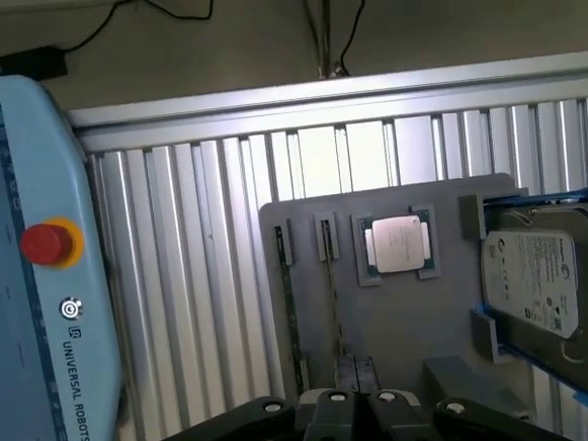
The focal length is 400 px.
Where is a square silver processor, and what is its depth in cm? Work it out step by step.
Location: (397, 240)
Endpoints: (368, 248), (428, 240)
Apparent size = √((428 - 368)² + (248 - 240)²) = 61 px
Physical size ≈ 4.7 cm
Depth = focal length · physical size / apparent size = 400 · 4.7 / 61 = 30.8 cm
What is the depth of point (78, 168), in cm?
28.8
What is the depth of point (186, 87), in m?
1.15
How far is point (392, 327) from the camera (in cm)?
32.7
